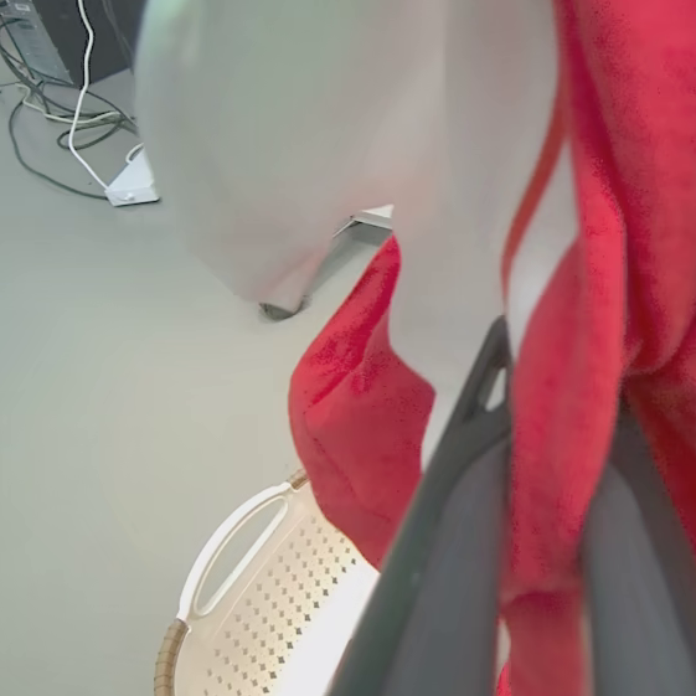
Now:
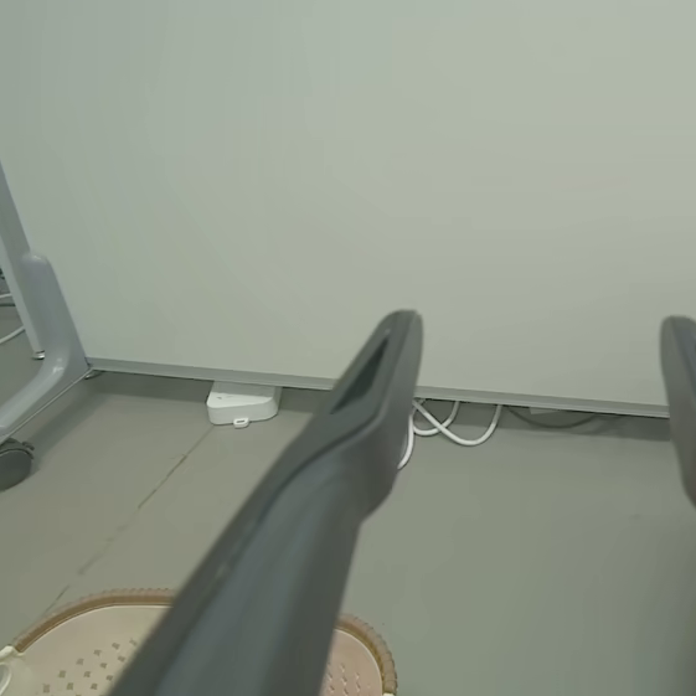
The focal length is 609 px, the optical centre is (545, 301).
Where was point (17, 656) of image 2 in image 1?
[293, 492]
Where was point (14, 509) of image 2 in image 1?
[283, 342]
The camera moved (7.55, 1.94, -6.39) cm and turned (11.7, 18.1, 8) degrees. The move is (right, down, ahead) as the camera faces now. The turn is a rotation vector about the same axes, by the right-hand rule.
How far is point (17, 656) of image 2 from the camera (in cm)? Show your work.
Match in image 1: (293, 492)
Lens distortion: too large to triangulate
Depth ≈ 41.9 cm
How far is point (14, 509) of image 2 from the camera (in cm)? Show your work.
Match in image 1: (283, 342)
Lens distortion: too large to triangulate
Depth ≈ 71.3 cm
